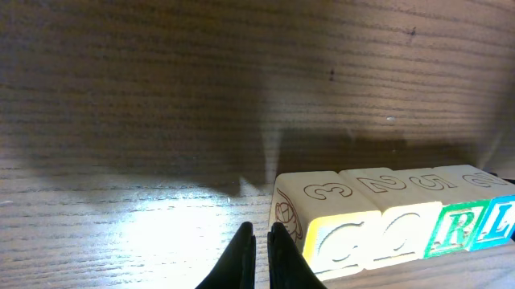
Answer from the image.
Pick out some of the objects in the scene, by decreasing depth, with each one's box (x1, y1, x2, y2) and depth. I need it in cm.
- wooden alphabet block: [436, 165, 515, 250], 11.8 cm
- wooden alphabet block: [340, 168, 442, 269], 9.6 cm
- wooden alphabet block: [269, 172, 381, 280], 8.5 cm

